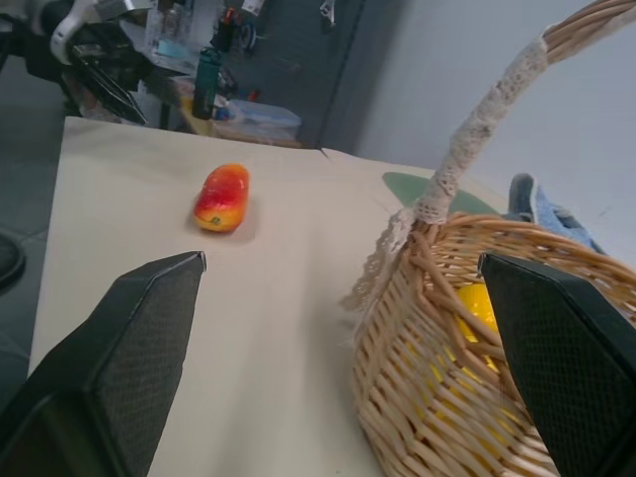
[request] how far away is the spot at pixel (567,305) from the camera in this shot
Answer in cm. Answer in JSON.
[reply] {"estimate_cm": 7.0}
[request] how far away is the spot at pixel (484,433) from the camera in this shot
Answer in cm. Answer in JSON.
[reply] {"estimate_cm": 16.4}
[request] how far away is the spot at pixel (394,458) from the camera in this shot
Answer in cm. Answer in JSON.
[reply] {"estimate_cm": 20.6}
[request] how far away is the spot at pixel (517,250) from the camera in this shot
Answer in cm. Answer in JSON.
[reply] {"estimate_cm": 28.9}
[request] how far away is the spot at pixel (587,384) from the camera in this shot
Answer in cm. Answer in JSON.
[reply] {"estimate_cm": 6.4}
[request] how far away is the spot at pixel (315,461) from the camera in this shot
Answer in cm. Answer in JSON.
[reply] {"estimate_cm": 21.0}
